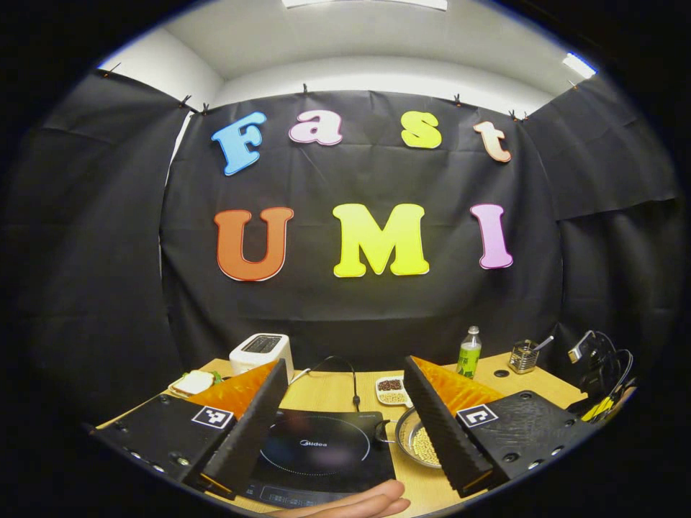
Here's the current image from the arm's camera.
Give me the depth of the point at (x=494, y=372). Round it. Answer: 20 in
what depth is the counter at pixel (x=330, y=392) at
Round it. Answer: 19 in
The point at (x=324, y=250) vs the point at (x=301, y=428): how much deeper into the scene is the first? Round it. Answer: 18 in
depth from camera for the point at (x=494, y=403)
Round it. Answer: 2 in
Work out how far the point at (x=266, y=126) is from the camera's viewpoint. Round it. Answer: 31 in
